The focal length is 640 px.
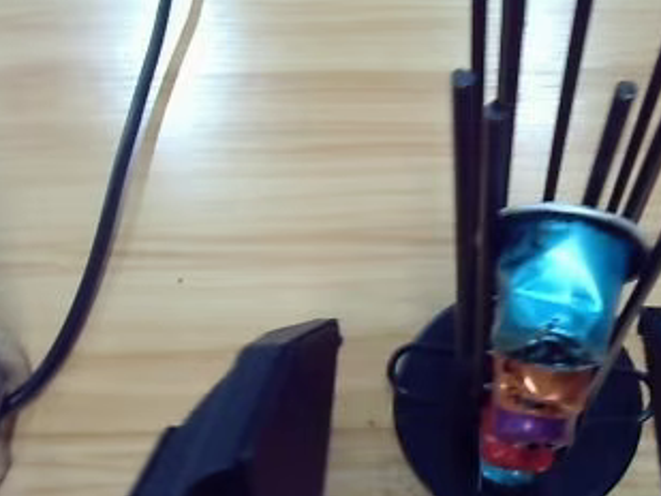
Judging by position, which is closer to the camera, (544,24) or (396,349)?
(396,349)

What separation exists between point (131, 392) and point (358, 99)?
7.59 inches

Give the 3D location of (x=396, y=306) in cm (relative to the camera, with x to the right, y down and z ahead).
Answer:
(3.1, 2.7, 30.5)

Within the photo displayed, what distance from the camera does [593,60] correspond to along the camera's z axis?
364 millimetres

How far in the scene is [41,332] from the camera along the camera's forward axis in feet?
1.080

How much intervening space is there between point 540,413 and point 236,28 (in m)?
0.333

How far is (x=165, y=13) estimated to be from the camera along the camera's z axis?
1.354 feet

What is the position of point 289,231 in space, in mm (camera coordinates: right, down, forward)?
(-19, -7, 337)

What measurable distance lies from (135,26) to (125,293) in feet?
0.578

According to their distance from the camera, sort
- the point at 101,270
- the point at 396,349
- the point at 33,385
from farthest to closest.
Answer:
the point at 101,270 > the point at 33,385 > the point at 396,349

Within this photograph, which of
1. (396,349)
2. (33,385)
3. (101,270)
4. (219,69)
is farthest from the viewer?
(219,69)

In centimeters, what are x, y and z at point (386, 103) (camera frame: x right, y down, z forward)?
(3.2, -7.9, 37.1)

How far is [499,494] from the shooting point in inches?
9.25

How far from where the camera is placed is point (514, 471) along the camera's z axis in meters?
0.201

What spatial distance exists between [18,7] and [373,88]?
0.723 feet

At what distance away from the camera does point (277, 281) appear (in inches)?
12.72

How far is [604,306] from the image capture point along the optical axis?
106 mm

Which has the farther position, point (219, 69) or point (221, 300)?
point (219, 69)

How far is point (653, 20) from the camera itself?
374 mm

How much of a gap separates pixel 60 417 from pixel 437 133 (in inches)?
8.95

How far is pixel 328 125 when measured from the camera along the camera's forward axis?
369 mm

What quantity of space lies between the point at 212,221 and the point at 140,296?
5.1 centimetres

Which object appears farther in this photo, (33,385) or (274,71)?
(274,71)
